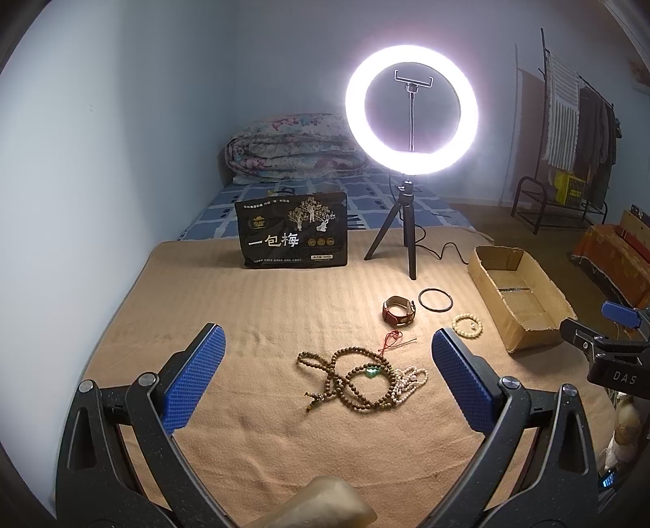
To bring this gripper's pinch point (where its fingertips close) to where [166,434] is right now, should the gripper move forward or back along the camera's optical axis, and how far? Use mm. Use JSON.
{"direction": "back", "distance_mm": 87}

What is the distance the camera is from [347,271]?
54.3 cm

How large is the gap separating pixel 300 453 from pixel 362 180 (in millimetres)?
1177

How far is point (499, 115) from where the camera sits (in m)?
1.444

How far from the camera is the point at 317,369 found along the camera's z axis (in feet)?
1.106

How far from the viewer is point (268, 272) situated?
54.1 cm

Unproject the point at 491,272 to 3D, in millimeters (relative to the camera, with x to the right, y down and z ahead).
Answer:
(397, 40, 505)

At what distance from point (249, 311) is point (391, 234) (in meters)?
0.440

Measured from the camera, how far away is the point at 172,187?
689 mm

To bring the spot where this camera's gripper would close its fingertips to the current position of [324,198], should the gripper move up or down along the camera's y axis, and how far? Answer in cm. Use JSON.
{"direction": "up", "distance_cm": 15.3}

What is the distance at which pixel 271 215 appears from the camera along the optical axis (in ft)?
1.708

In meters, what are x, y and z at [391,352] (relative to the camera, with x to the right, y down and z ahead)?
(0.102, 0.149, 0.359)

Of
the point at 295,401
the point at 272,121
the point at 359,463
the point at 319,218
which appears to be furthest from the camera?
the point at 272,121

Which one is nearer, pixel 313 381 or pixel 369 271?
pixel 313 381

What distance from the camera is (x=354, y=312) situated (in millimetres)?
438

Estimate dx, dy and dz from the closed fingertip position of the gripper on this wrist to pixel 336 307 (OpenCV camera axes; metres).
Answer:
(0.021, 0.058, 0.319)

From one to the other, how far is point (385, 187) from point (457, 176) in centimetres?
107.2

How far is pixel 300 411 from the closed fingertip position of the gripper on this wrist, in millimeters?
226

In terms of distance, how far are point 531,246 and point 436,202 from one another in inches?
39.84

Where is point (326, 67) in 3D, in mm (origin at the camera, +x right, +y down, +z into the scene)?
(8, -1161, 1226)

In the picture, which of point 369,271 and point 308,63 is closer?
point 369,271

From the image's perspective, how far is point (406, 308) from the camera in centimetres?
43.1

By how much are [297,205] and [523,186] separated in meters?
2.194

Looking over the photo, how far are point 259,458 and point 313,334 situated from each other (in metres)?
0.220

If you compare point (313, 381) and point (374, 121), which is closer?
point (313, 381)

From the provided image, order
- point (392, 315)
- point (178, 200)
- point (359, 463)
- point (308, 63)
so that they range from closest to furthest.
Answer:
1. point (359, 463)
2. point (392, 315)
3. point (178, 200)
4. point (308, 63)

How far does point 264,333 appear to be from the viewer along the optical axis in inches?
15.62
